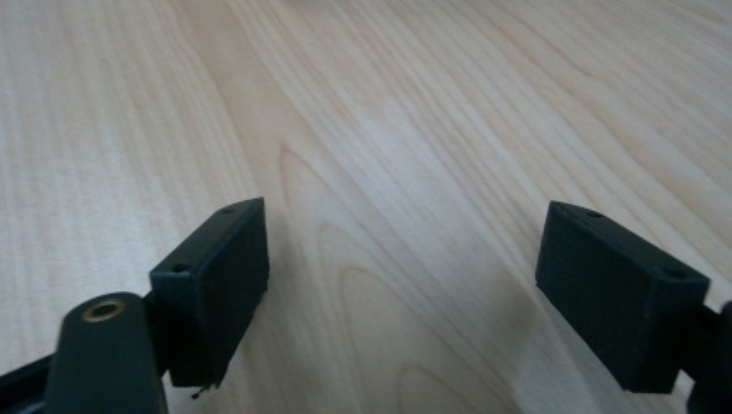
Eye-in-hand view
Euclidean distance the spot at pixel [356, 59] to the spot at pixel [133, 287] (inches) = 4.4
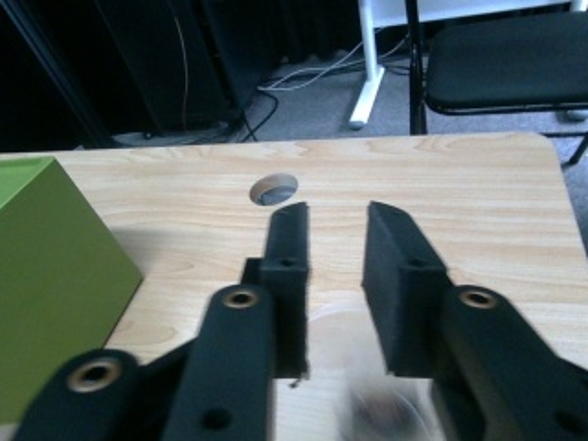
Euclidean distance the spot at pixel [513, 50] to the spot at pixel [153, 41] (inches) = 44.4
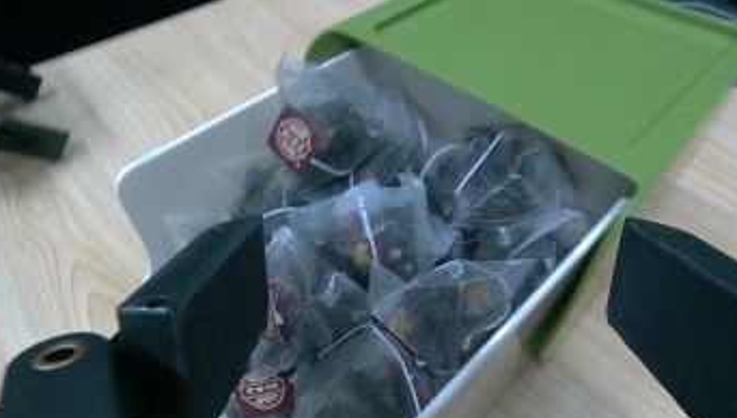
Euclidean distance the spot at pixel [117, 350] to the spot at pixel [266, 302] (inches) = 1.4
